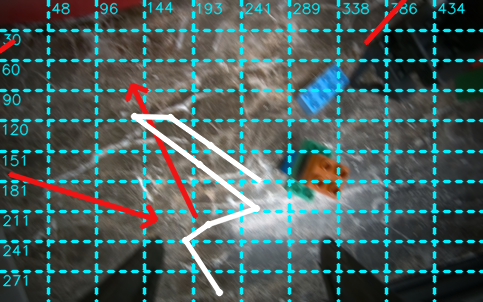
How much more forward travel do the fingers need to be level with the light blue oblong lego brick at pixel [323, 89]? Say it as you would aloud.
eighteen centimetres
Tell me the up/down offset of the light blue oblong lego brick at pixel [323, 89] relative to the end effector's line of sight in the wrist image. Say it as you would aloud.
up five centimetres
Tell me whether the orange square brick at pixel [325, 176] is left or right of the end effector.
right
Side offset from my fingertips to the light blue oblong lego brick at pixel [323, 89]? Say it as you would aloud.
right eleven centimetres
